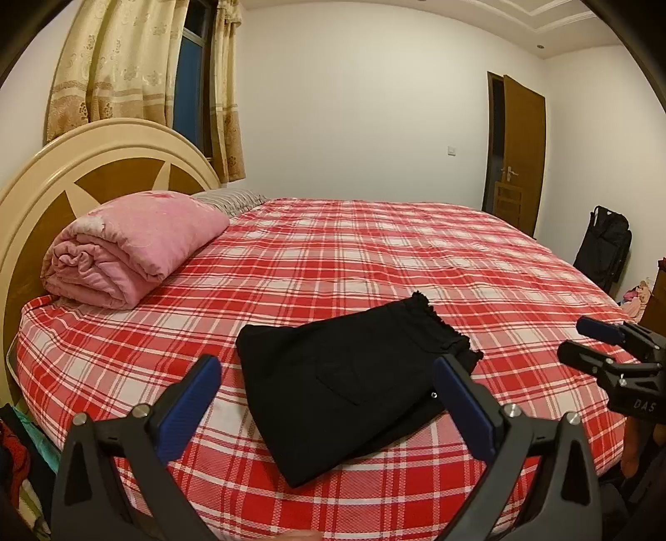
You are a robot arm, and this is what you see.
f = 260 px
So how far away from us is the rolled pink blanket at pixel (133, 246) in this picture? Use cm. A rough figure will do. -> 41 cm or so.
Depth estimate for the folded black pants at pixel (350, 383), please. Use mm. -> It's about 283 mm away.
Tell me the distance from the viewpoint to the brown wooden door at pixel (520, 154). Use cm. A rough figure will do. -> Close to 178 cm.
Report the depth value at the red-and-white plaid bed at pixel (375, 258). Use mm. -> Maybe 683 mm.
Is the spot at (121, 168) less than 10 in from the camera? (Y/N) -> N.
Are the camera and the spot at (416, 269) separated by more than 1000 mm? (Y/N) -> N.
